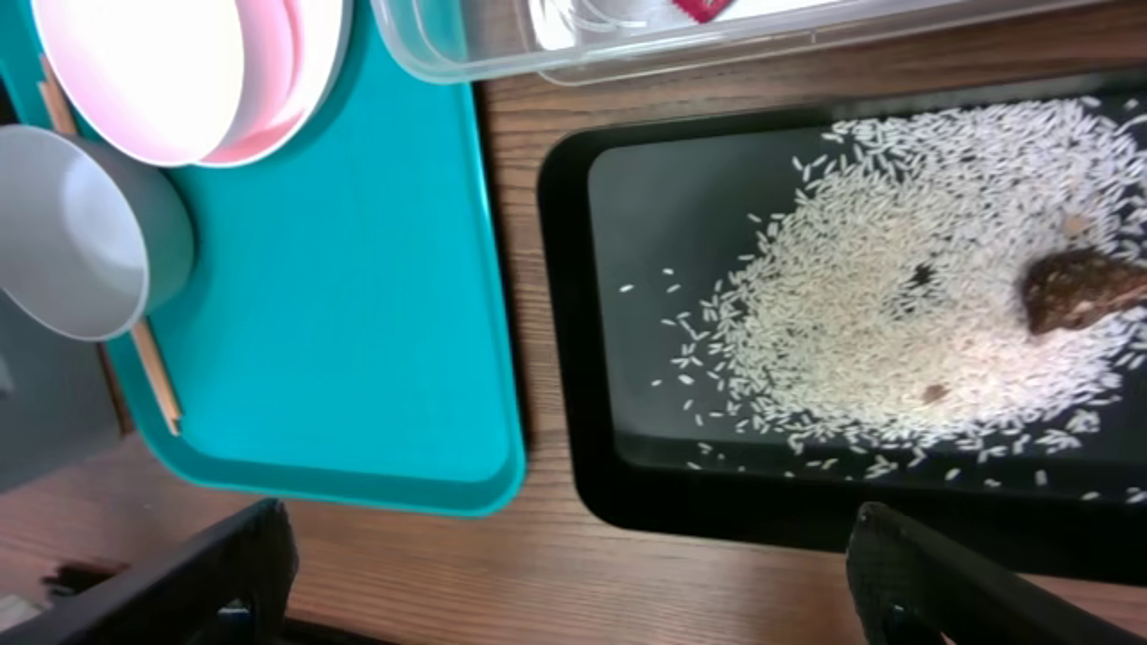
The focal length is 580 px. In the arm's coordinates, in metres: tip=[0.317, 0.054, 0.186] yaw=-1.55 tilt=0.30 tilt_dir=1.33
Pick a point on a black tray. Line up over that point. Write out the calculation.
Black tray: pixel (1052, 534)
Where the gripper would land: (691, 258)
Offset right in the image ~ 0.161 m
Offset up in the image ~ -0.104 m
Image right, in the arm's axes = (cos(yaw), sin(yaw)) = (cos(-1.55), sin(-1.55)) = (0.021, -1.000)
Image up, in the arm's axes = (-sin(yaw), cos(yaw)) = (1.000, 0.021)
Move = offset right * image right + offset up * image up = 0.161 * (0.021, -1.000) + (-0.104) * (1.000, 0.021) = (-0.101, -0.163) m
New position = tip + move = (0.317, 0.054) + (-0.101, -0.163) = (0.216, -0.109) m
Length of the move = sqrt((-0.101)**2 + (-0.163)**2) = 0.192 m
Already lined up (within 0.02 m)? 0.192 >= 0.02, so no
